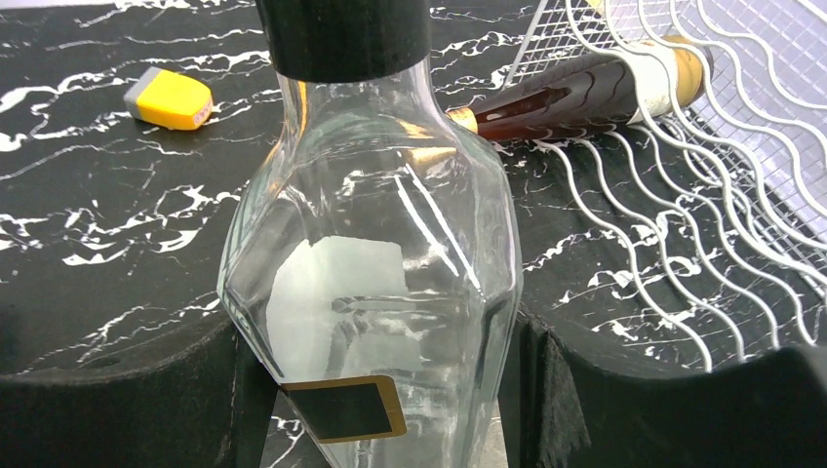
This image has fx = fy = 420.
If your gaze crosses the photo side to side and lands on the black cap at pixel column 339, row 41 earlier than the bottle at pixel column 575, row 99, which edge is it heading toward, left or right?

right

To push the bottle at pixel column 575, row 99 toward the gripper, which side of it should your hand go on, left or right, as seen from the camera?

right

